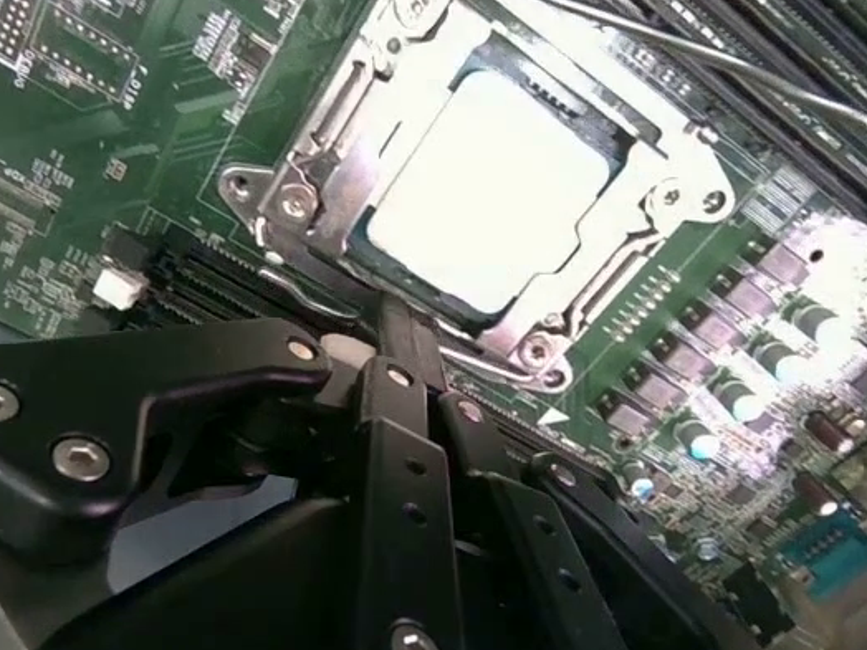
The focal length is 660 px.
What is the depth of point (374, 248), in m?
0.153
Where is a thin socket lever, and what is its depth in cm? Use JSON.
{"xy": [712, 55], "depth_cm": 13.6}
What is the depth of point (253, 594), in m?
0.070
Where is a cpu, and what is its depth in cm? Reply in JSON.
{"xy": [488, 189], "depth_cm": 14.4}
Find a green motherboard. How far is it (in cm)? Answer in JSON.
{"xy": [68, 154], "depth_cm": 14.8}
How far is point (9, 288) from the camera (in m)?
0.163
